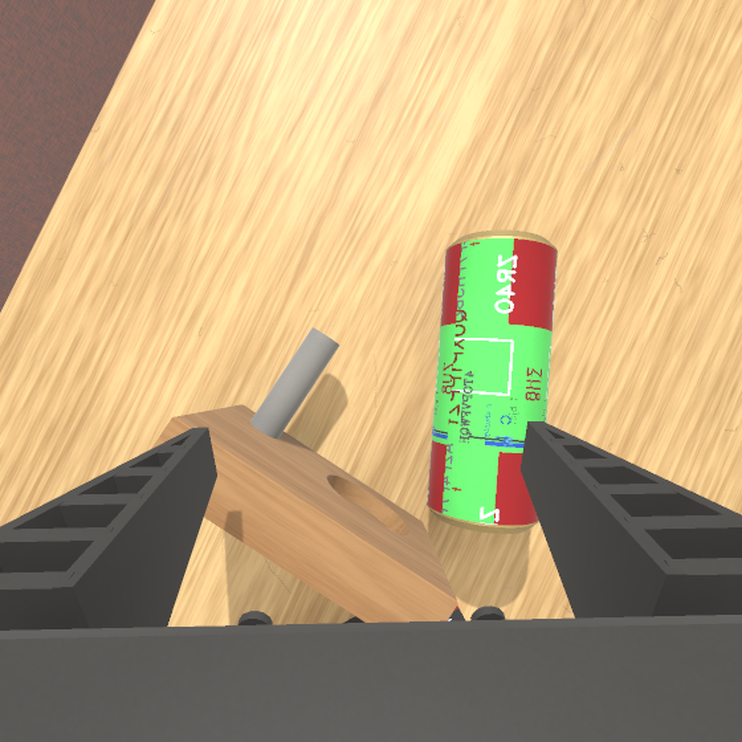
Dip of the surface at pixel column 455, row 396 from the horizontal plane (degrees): 51°
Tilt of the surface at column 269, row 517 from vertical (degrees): 90°
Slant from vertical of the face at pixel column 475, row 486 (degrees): 67°
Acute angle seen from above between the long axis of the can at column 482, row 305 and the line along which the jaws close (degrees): 85°
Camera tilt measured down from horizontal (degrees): 88°
